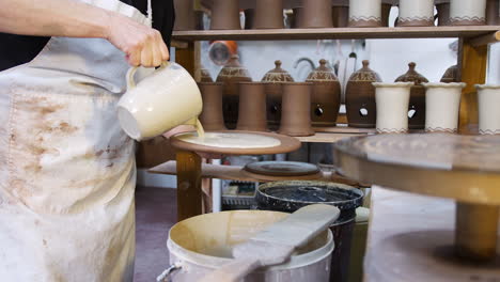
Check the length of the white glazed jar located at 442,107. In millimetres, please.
It's about 125 millimetres long.

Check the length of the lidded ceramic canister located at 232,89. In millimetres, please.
It's about 219 millimetres long.

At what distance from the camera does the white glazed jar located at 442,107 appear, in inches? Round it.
Close to 74 inches.

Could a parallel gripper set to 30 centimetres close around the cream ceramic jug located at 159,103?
yep

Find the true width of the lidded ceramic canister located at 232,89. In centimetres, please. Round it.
The lidded ceramic canister located at 232,89: about 10 centimetres.

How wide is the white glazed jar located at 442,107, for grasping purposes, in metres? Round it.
Just about 0.09 metres.

